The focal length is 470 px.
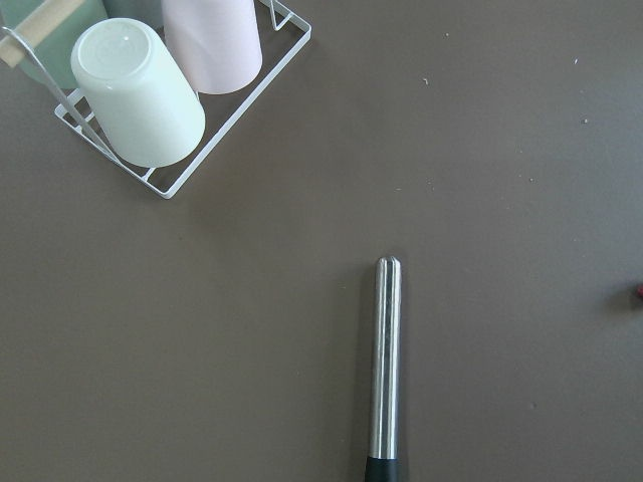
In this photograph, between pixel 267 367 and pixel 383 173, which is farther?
pixel 383 173

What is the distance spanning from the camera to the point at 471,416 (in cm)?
42.1

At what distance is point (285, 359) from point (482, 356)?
182mm

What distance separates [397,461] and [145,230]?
301mm

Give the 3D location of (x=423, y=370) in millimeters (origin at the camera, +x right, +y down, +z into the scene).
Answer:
(92, 115, 426)

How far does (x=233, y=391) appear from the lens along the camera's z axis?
0.406m

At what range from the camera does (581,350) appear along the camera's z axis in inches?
17.48

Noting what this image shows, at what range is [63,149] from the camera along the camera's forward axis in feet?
1.434

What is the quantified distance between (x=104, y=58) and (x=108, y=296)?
21.2 centimetres

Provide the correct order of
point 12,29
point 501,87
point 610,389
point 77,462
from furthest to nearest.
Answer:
point 501,87 → point 610,389 → point 77,462 → point 12,29

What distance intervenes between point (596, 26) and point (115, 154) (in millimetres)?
537

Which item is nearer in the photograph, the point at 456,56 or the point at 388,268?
the point at 388,268

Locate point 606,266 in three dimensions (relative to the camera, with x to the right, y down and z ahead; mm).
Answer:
(284, 23, 465)

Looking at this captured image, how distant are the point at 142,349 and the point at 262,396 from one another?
11.2cm

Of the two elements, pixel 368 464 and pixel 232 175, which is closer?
pixel 368 464

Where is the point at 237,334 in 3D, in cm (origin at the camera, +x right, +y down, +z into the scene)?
(-7.5, 8.1, 41.6)

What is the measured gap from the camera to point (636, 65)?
0.520 meters

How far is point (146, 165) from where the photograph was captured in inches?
13.90

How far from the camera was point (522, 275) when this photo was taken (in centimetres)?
45.5

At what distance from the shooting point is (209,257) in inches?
16.88

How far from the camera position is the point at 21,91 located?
1.459 ft

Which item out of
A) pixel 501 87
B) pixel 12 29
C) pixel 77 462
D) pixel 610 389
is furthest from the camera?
pixel 501 87

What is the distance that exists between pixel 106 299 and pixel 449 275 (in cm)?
31.4
